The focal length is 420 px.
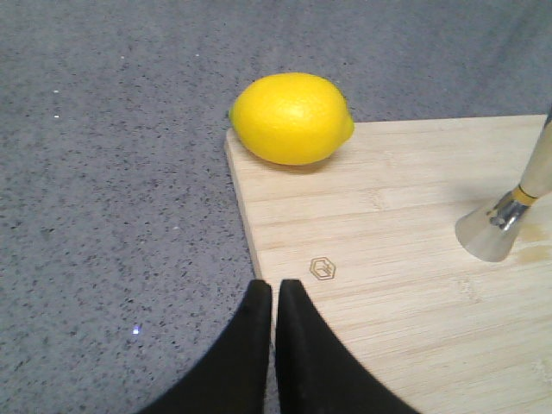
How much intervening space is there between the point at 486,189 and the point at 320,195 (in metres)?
0.149

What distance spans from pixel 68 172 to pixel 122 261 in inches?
3.29

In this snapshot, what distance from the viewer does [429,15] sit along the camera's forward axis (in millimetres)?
582

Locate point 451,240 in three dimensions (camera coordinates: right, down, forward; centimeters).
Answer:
(12.7, 3.7, 30.9)

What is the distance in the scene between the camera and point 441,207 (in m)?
0.329

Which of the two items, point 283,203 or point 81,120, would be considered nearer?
point 283,203

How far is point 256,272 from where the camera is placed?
0.269m

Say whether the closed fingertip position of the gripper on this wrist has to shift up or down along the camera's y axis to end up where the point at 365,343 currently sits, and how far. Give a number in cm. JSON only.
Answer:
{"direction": "down", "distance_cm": 5.5}

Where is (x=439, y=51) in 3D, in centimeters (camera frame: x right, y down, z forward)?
(19.8, -16.8, 52.2)

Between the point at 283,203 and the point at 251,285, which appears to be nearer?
the point at 251,285

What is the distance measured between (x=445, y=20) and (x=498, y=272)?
40.6 centimetres

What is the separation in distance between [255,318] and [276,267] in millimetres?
173

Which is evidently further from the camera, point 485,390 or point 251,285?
point 485,390

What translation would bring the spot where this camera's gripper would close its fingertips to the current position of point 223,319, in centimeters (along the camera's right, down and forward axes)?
(-3.1, 4.4, 13.6)

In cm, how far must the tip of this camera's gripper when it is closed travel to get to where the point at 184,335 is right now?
14.5

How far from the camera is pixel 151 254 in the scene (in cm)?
27.2

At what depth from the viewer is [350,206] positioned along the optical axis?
1.003 feet

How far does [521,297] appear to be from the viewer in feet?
0.954

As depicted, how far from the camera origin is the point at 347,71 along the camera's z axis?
0.456 meters

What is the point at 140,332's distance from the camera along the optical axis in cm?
23.9

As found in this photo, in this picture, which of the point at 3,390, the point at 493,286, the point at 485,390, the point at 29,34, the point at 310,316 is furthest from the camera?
the point at 29,34

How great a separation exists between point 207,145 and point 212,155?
0.012 m

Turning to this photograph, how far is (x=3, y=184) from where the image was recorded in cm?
28.5

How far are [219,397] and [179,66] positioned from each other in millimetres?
381

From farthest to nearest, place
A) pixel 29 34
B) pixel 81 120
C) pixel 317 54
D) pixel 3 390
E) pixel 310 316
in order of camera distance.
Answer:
1. pixel 317 54
2. pixel 29 34
3. pixel 81 120
4. pixel 3 390
5. pixel 310 316

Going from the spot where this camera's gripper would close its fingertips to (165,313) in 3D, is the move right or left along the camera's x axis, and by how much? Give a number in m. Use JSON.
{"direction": "left", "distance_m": 0.064}

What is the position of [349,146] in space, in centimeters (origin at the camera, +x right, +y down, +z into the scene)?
(6.0, -3.6, 34.9)
